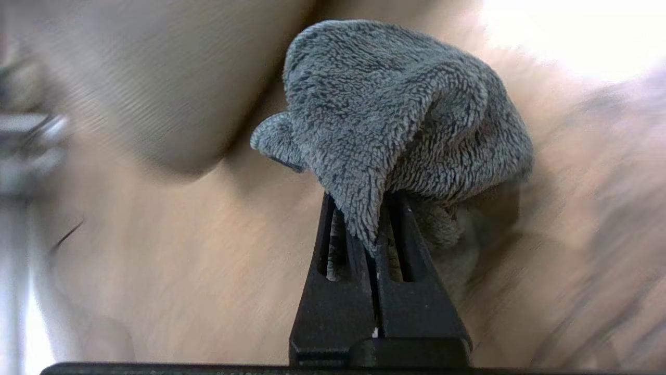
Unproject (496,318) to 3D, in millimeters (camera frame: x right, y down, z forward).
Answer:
(96, 78, 194)

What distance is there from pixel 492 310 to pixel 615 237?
74mm

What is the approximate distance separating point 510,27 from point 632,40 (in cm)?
5.8

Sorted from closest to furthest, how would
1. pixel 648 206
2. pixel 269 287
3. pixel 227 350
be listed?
pixel 648 206 → pixel 269 287 → pixel 227 350

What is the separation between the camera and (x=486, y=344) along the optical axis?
0.197 meters

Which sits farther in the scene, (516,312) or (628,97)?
(516,312)

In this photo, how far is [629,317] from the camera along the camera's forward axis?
0.518 feet

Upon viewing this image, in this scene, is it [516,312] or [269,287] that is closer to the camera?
[516,312]

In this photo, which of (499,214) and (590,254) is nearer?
(590,254)

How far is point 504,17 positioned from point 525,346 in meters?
0.189

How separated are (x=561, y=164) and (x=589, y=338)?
3.53 inches

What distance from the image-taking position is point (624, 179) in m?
0.158

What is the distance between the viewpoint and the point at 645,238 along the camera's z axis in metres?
0.154

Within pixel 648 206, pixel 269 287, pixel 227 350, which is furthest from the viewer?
pixel 227 350

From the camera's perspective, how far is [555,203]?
177 millimetres

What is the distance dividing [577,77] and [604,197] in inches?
2.45

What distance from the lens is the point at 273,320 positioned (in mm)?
348

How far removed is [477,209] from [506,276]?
4.1cm

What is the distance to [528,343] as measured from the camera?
185mm

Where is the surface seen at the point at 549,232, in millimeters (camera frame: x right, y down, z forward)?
(116, 25, 178)

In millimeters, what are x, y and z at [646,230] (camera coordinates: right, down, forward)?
(145, 21, 153)

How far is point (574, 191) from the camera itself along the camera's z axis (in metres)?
0.171

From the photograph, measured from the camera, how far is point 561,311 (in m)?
0.175
